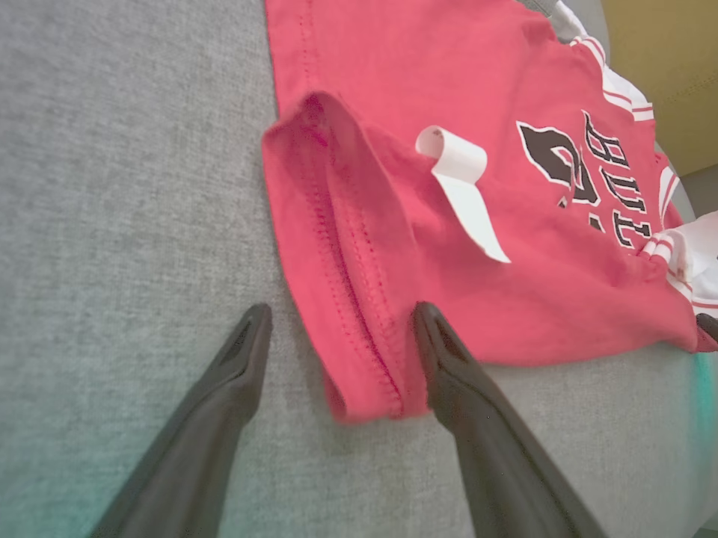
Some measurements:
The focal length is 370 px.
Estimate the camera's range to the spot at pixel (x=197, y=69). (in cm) 10.5 cm
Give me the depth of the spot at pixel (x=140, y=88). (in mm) 94 mm
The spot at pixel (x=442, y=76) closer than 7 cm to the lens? no
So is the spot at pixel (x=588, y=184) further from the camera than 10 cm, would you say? yes
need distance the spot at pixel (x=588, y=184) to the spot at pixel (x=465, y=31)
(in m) 0.117 m
